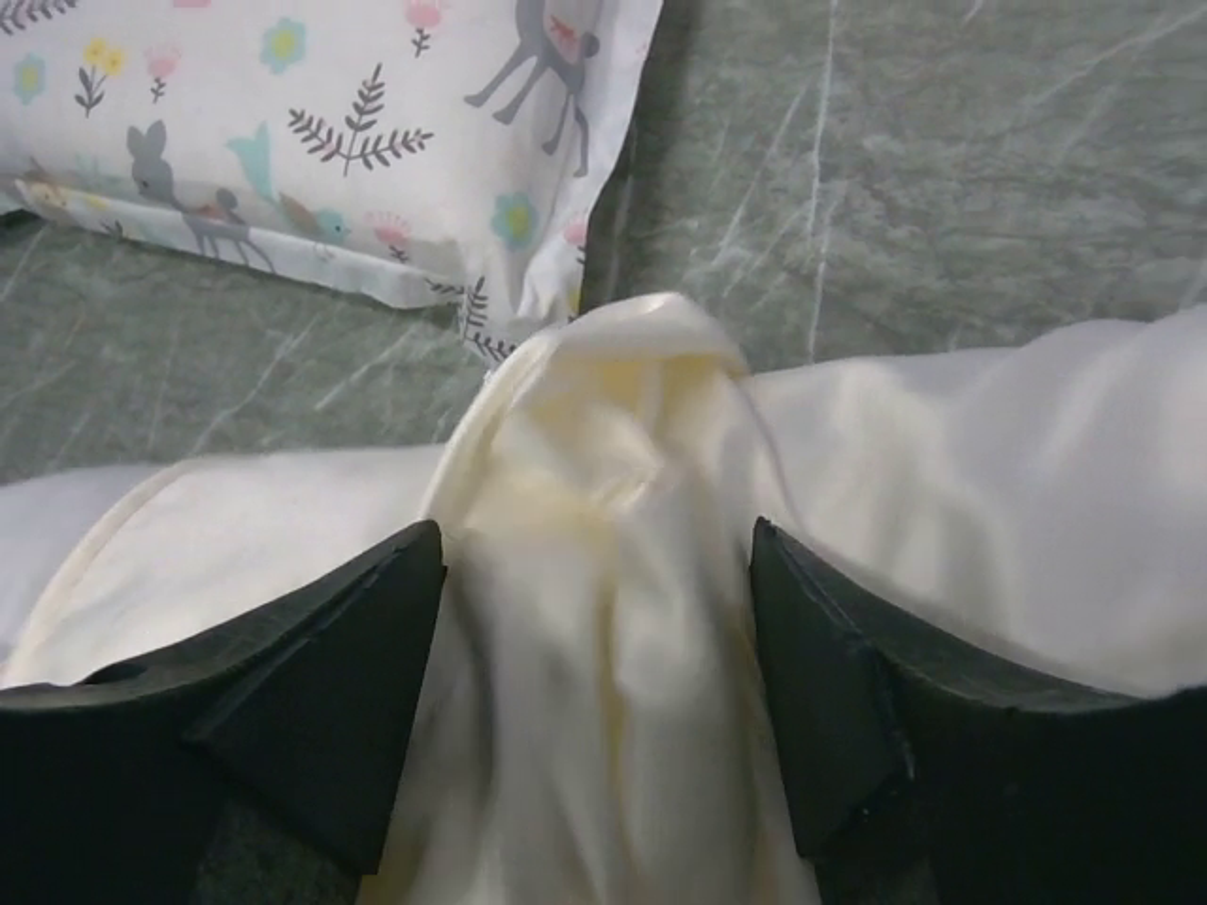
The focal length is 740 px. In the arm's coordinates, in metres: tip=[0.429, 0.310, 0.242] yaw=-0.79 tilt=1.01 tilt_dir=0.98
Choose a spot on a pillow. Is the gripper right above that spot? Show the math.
Pillow: at (404, 151)
Going straight down, the gripper lands at: (595, 540)
Error right in the image ≈ -0.141 m
Error up in the image ≈ 0.172 m
Image right, in the arm's axes = (cos(yaw), sin(yaw)) = (cos(-0.79), sin(-0.79)) = (0.704, -0.710)
Image up, in the arm's axes = (-sin(yaw), cos(yaw)) = (0.710, 0.704)
Move = error right × image right + error up × image up = -0.141 × (0.704, -0.710) + 0.172 × (0.710, 0.704) = (0.023, 0.221) m
Target = tip + move = (0.429, 0.310) + (0.023, 0.221) = (0.452, 0.531) m
Length of the move = √(0.023² + 0.221²) = 0.222 m
Lined up (within 0.02 m)? 0.222 ≥ 0.02, so no
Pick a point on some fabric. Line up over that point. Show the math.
Fabric: at (1011, 491)
Going straight down, the gripper lands at: (595, 540)
Error right in the image ≈ 0.079 m
Error up in the image ≈ 0.010 m
Image right, in the arm's axes = (cos(yaw), sin(yaw)) = (cos(-0.79), sin(-0.79)) = (0.704, -0.710)
Image up, in the arm's axes = (-sin(yaw), cos(yaw)) = (0.710, 0.704)
Move = error right × image right + error up × image up = 0.079 × (0.704, -0.710) + 0.010 × (0.710, 0.704) = (0.063, -0.049) m
Target = tip + move = (0.429, 0.310) + (0.063, -0.049) = (0.492, 0.261) m
Length of the move = √(0.063² + (-0.049)²) = 0.080 m
Lined up to begin with (within 0.02 m)? 0.080 ≥ 0.02, so no
